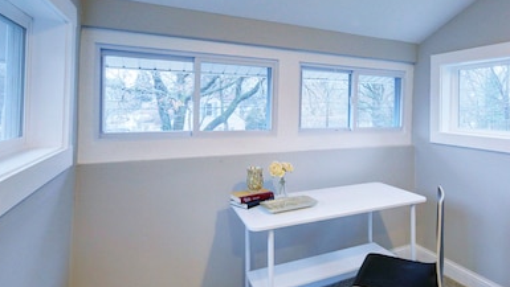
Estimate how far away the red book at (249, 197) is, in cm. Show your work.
Endpoints: (230, 198), (274, 193)
Real size: about 26.4 cm
Apparent size = sqrt((274 - 230)^2 + (198 - 193)^2) = 44 px
Focal length: about 320 px
Distance = focal length * real size / apparent size = 320 * 26.4 / 44 = 192.0 cm
